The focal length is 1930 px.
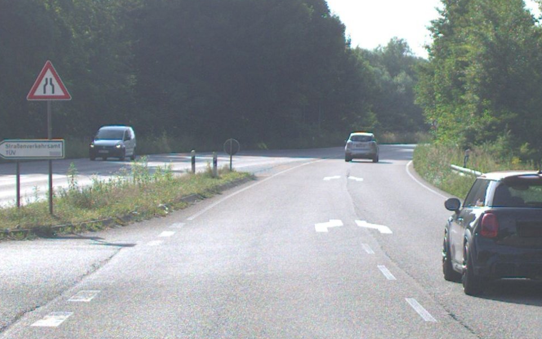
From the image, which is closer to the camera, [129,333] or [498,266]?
[129,333]

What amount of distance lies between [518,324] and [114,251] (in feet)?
38.6

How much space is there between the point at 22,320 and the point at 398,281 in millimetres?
7454

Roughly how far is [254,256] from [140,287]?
660 centimetres

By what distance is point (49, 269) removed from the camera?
81.4 ft

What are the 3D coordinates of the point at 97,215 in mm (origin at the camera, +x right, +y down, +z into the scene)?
(-3298, 861, 36805)

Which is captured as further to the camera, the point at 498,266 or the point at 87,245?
the point at 87,245

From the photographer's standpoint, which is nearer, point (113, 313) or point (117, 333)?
point (117, 333)

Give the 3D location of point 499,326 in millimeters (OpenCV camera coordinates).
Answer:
(2153, 1471, 18164)

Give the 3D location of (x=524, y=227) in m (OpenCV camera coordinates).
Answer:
(2.76, 0.62, 21.04)

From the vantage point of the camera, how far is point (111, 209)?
3846cm

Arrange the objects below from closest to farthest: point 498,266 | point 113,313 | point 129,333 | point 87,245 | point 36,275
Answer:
1. point 129,333
2. point 113,313
3. point 498,266
4. point 36,275
5. point 87,245

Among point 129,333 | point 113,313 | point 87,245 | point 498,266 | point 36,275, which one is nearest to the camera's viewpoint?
point 129,333

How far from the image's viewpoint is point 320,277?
24.2m

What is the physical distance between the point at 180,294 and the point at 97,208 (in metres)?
16.8

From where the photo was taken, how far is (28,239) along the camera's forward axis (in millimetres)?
32264

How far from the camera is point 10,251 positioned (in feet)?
93.5

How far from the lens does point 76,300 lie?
65.3ft

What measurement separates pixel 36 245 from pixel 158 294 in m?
9.59

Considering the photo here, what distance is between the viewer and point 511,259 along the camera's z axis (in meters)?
20.9

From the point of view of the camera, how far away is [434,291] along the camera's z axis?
73.1 ft

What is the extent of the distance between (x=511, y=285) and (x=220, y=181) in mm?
35761

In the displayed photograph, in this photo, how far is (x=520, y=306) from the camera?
20506 millimetres
